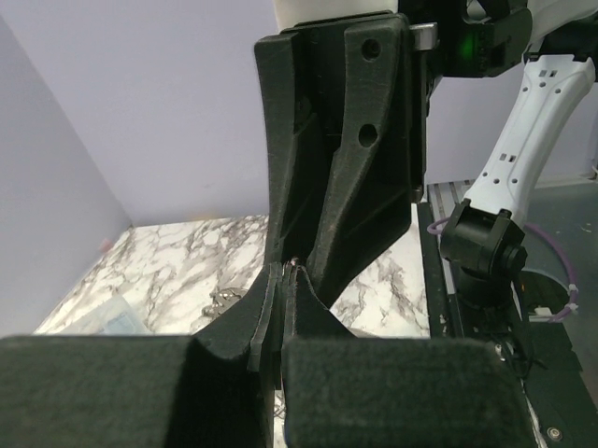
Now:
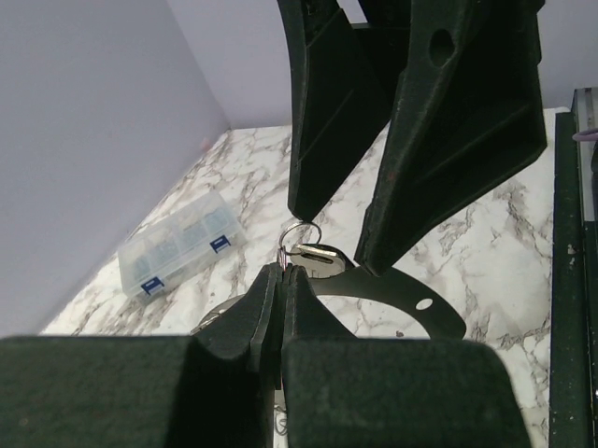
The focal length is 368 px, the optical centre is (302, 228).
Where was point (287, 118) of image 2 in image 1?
[190, 214]
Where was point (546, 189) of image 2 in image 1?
[417, 269]
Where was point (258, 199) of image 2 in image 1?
[165, 299]
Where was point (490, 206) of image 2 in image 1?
[377, 288]
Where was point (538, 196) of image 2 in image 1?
[412, 275]
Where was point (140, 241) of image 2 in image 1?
hidden
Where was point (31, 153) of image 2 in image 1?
out of view
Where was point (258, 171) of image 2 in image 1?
[164, 269]
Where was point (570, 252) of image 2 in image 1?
[442, 321]
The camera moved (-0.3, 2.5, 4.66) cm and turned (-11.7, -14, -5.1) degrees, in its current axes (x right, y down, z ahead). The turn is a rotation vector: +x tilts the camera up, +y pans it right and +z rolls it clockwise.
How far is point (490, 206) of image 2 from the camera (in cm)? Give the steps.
In image 1: (377, 288)
Lens distortion: small
With the camera's turn undone = (377, 288) rotated by (11.7, 14, 5.1) degrees = (473, 225)
Disparity in y = 225 - 206 = 19 px
Pixels from centre = 225 - 228 = -3 px
Depth = (focal length * move down - pixels from centre * move ahead) / disparity = (368 * 2.5 - (-3) * 4.66) / 19 = (920 - (-13.98)) / 19 = 933.98 / 19 = 49.2 cm
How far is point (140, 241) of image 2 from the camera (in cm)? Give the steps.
In image 1: hidden, so can't triangulate
Estimated depth: about 64.3 cm
